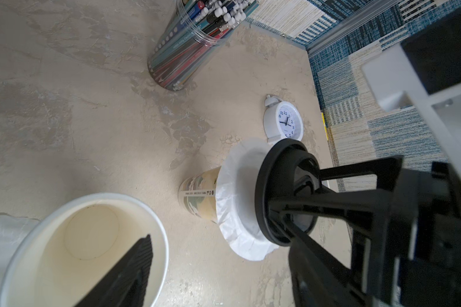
the beige cup at (198, 188) horizontal side vs hand = left
the white clock side relative to gripper (left/right) = right
range to the white clock (centimeters) = 49.3
the beige cup at (198, 188) distance along gripper axis (centimeters) = 14.9
